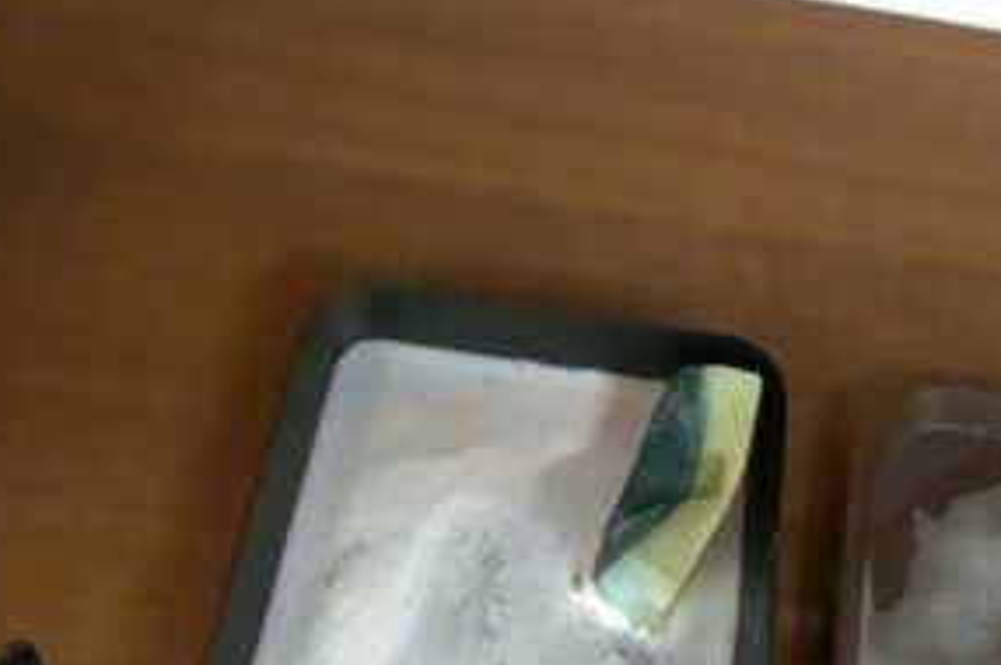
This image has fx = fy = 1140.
Prompt: Would turning the camera to the left make the soapy green sponge drift toward the edge of the frame?
Response: yes

Prompt: Is the soapy green sponge neither left of the centre nor in the exact middle of the photo?
Response: yes

